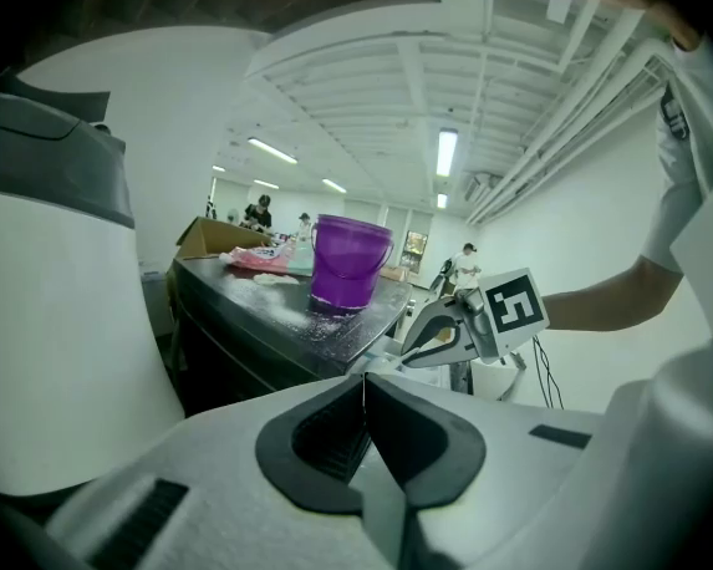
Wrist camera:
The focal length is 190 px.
- Estimate, in the real 3D scene, the distance from the point at (390, 203) to the point at (290, 141).
- 2.67m
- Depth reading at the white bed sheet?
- I don't see a white bed sheet.
- From the point at (461, 118), how far is the point at (412, 198)?
- 2.73m
- Give a pixel on a round purple plastic tub, and its distance along the optical axis in metres.
- (349, 263), 0.34m
